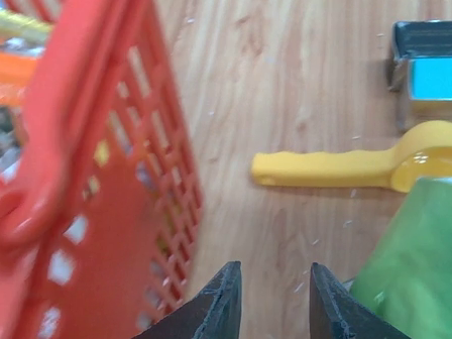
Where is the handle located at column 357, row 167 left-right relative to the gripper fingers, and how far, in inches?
2.4 inches right
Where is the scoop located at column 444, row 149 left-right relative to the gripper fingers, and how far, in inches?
4.7 inches right
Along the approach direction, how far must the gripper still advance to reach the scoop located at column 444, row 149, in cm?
15.4 centimetres
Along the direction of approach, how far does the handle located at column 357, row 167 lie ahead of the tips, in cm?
16.3 centimetres
